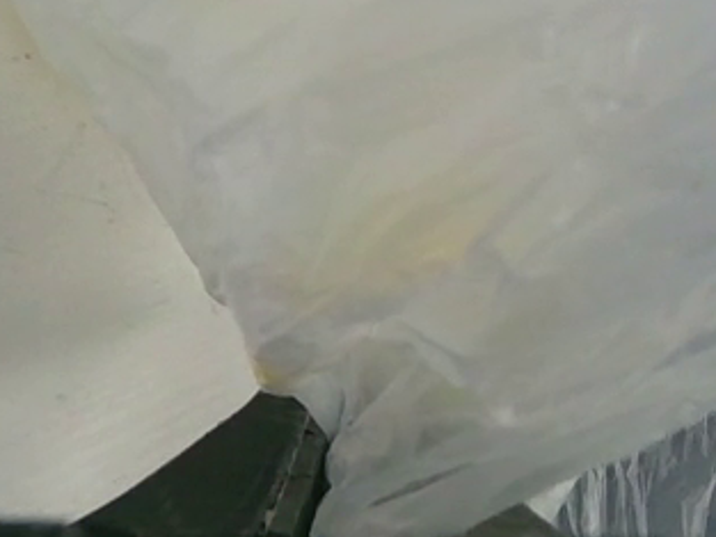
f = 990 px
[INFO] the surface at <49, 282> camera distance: 8 in
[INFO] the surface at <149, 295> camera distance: 9 in
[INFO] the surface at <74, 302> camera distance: 8 in
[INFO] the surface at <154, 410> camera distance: 9 in
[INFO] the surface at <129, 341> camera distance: 9 in
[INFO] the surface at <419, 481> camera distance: 3 in
